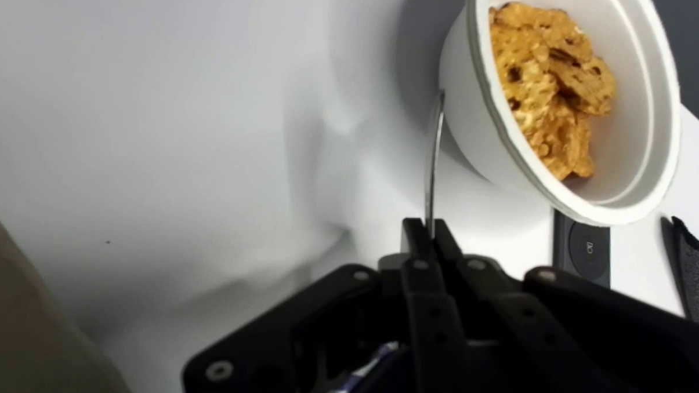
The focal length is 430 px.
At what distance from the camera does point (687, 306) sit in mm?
324

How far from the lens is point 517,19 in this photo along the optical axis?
219mm

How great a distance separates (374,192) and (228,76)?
0.276 feet

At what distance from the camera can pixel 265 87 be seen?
0.187 metres

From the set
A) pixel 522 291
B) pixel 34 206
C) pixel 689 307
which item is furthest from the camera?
pixel 689 307

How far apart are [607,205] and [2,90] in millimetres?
246

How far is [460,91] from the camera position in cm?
18.8

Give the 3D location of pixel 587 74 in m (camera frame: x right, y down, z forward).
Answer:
(0.125, -0.064, 0.227)

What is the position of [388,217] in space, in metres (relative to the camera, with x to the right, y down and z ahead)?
(0.019, 0.010, 0.209)

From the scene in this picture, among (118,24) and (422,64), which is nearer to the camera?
(118,24)

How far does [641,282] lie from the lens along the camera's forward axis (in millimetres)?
303

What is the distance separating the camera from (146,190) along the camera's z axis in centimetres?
15.9

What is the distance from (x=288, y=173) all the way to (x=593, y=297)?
0.123 metres

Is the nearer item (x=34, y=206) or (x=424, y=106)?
(x=34, y=206)

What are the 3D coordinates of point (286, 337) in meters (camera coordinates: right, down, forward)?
(-0.014, 0.032, 0.095)

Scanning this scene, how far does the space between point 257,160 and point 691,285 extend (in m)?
0.333

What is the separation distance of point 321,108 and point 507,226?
5.14 inches

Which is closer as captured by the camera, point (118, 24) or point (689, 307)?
point (118, 24)

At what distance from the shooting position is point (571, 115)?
22.3cm

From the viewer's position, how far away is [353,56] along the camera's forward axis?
0.211 m

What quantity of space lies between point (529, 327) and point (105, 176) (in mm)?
146

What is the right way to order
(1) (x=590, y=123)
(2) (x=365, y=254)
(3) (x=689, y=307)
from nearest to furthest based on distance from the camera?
(2) (x=365, y=254) < (1) (x=590, y=123) < (3) (x=689, y=307)

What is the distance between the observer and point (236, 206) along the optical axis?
0.175 metres
